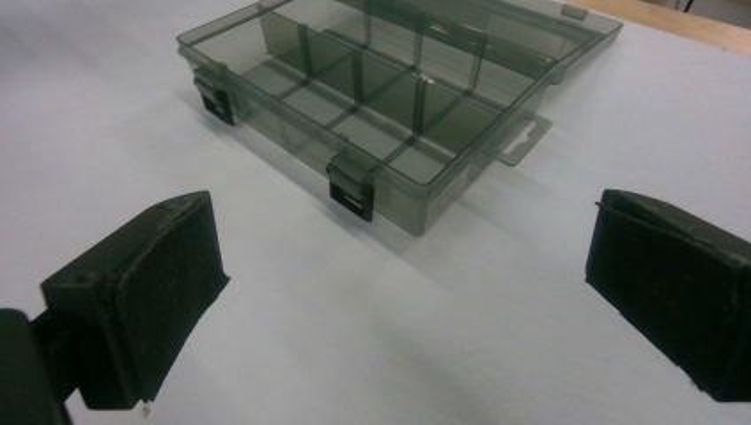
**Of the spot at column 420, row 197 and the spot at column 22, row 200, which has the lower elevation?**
spot at column 22, row 200

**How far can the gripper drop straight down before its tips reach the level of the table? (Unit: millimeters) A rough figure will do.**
69

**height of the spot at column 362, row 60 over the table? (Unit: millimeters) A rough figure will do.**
36

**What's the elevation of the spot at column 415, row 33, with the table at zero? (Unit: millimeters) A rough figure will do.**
24

